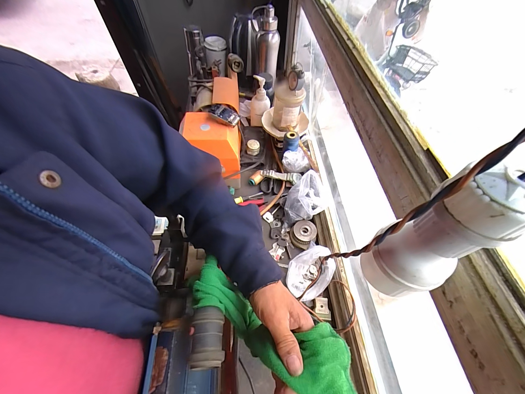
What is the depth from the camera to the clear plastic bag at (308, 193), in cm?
56.1
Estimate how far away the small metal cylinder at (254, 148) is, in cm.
66.7
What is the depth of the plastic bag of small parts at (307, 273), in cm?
50.4
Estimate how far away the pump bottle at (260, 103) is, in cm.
73.5
